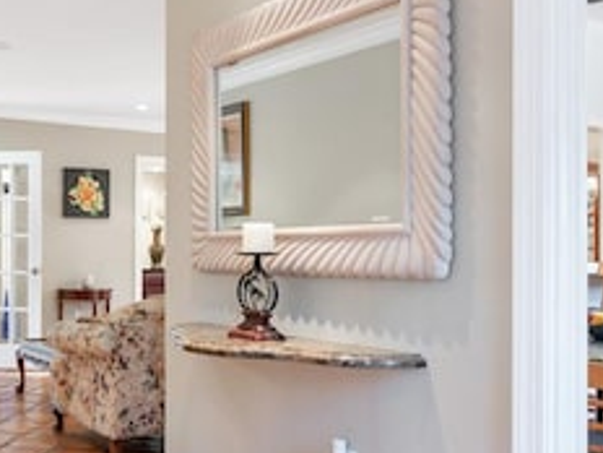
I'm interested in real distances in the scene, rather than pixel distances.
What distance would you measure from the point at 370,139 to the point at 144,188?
6902mm

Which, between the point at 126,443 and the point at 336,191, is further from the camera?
the point at 126,443

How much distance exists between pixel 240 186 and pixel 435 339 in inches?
41.2

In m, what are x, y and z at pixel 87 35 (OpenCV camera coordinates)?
(-1.42, -1.25, 5.19)

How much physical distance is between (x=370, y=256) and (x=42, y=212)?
19.8 feet

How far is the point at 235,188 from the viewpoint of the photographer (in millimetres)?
3004

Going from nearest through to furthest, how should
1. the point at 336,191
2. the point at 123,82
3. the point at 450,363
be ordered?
the point at 450,363 → the point at 336,191 → the point at 123,82

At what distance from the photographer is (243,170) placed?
2.98m

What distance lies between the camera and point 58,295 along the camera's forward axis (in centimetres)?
779

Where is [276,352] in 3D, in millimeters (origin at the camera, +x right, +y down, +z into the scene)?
(-82, 378, 2373)

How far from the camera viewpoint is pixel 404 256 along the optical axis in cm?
228

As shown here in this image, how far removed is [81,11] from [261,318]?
2.79 meters

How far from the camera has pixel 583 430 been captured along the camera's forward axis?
2.02 metres

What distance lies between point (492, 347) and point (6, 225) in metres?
6.47

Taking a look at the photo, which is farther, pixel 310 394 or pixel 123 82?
pixel 123 82

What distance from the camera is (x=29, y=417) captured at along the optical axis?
515cm

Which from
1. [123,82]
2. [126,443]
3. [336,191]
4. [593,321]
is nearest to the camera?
[336,191]

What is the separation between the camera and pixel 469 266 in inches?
85.7

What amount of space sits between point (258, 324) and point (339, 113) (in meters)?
0.74

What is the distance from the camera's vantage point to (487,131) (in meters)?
2.15

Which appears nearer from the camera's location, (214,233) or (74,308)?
(214,233)

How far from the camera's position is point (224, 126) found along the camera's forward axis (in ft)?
10.1

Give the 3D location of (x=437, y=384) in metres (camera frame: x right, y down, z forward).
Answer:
(0.36, 0.43, 2.24)
